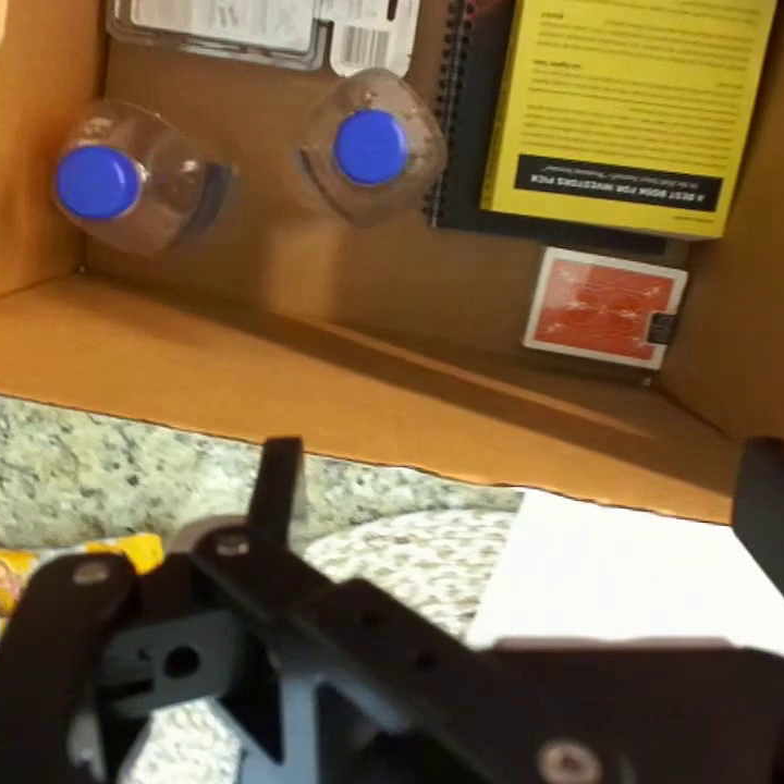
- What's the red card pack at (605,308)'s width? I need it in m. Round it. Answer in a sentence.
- The real width of the red card pack at (605,308) is roughly 0.07 meters.
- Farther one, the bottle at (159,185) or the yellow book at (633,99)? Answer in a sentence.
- Checking the bottle at (159,185) against the yellow book at (633,99), the farther from the camera turns out to be the yellow book.
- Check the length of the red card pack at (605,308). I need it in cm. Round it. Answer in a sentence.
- At full length, the red card pack at (605,308) measures close to 9 centimeters.
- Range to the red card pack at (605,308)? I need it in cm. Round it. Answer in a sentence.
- The red card pack at (605,308) appears at a camera distance of 51 centimeters.
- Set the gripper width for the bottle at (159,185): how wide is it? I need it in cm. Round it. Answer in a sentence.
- The width of the bottle at (159,185) is 8 centimeters.
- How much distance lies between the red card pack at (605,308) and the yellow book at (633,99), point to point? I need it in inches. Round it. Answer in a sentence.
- Measured point to point, the red card pack at (605,308) and the yellow book at (633,99) are 5 inches apart.
